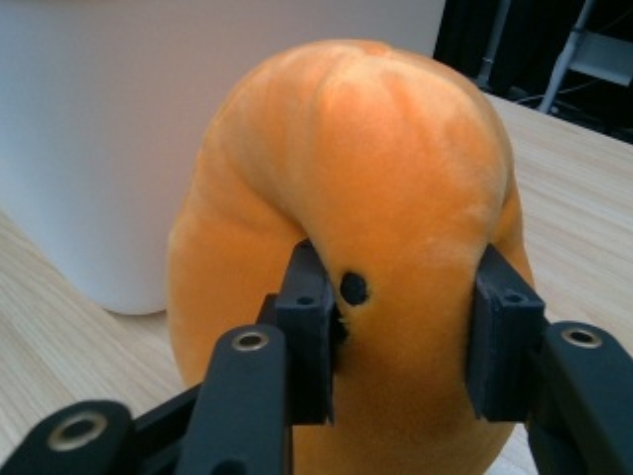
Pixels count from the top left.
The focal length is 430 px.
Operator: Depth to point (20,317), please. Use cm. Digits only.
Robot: 22
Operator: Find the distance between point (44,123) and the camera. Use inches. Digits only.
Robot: 5
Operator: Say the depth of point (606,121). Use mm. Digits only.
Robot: 1702
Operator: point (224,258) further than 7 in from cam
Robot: No.
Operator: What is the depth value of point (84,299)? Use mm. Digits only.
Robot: 226
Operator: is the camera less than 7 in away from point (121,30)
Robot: Yes.
